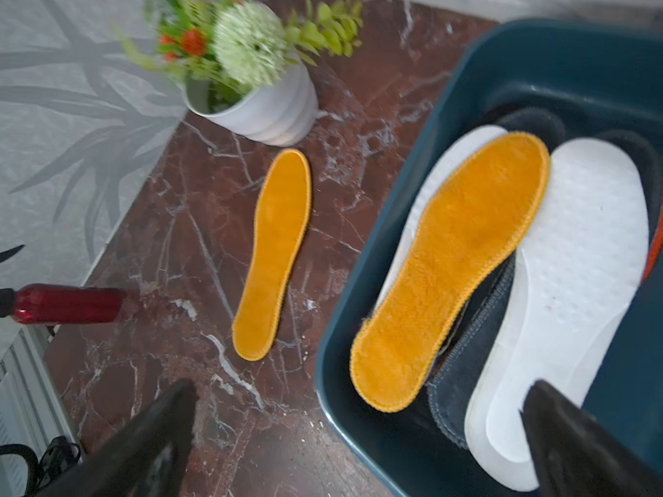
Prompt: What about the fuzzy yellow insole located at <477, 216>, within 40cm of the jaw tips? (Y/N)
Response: Y

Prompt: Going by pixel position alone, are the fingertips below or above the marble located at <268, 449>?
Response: above

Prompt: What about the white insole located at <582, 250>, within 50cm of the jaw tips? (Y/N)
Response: Y

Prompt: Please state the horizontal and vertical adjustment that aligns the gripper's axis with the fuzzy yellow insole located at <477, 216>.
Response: 9.4cm right; 3.8cm down

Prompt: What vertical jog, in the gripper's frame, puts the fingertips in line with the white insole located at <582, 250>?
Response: 4.4cm down

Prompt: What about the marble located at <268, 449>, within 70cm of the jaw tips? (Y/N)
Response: Y

